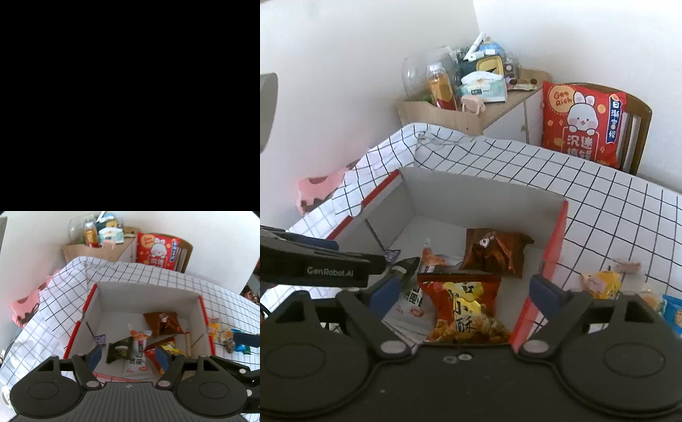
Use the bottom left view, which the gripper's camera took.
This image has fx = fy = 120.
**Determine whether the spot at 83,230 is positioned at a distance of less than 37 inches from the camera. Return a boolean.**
True

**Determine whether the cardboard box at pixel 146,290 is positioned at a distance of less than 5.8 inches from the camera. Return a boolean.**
False

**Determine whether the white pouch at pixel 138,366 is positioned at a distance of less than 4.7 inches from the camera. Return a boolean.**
False

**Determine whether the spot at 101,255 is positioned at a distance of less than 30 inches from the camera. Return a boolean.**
True

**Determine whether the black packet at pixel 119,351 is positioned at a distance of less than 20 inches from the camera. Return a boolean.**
True

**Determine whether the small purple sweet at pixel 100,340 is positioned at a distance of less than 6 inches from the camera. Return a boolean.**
False

